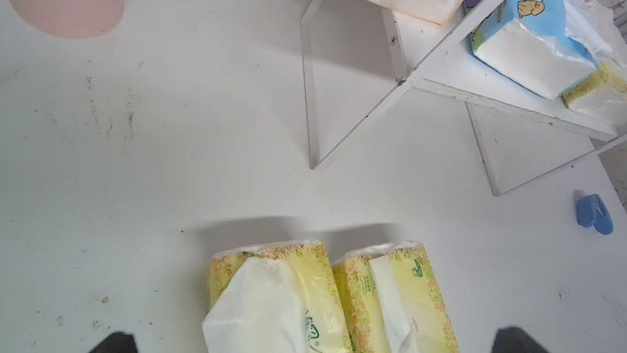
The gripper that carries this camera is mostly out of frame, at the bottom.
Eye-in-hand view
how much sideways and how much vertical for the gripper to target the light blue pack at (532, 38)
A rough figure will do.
17 cm right, 2 cm up
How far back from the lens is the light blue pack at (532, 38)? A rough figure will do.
30 cm
